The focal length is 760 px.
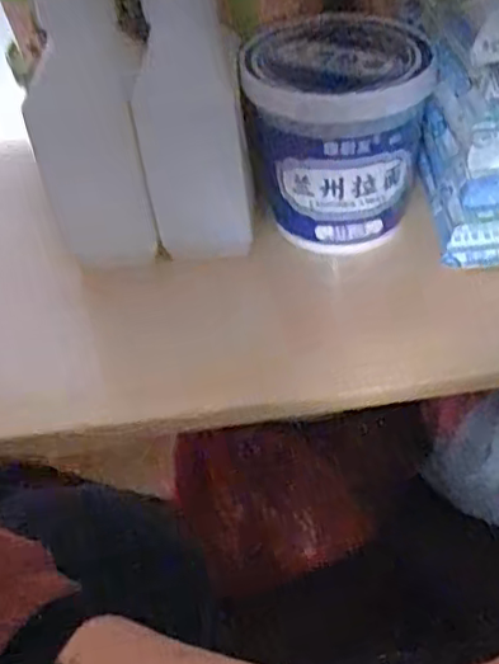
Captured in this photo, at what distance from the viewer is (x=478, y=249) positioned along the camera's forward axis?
45.0 centimetres

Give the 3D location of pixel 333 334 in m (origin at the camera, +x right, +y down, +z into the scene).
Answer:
(0.059, 0.002, 0.533)

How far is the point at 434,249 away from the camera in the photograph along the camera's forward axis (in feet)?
1.577

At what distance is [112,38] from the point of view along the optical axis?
54.1 cm

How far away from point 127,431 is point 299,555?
0.295m

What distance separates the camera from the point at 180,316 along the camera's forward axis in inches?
20.92

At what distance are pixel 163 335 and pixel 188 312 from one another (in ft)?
0.089

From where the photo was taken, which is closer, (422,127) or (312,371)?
(422,127)

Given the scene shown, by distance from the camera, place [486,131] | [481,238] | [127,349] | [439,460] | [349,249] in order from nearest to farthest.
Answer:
[486,131] < [481,238] < [349,249] < [127,349] < [439,460]

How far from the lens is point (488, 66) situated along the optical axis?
1.193ft

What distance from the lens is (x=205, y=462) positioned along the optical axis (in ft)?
1.879

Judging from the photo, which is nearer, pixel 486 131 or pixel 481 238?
pixel 486 131

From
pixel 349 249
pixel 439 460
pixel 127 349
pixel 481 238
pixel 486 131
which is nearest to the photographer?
pixel 486 131

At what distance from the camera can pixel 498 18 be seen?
0.360 metres

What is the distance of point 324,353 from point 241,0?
0.244 m

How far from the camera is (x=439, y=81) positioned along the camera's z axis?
0.426 m

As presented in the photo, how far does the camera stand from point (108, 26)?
53.6cm

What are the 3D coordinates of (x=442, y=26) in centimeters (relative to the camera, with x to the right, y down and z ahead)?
(10.9, -17.2, 43.0)

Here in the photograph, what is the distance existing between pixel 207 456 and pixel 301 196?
8.36 inches

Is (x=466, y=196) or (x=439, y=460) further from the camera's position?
(x=439, y=460)

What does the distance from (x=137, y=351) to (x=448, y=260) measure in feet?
0.741

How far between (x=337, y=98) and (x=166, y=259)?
0.523 ft

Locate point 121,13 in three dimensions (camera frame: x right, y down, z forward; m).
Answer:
(-0.084, -0.211, 0.529)
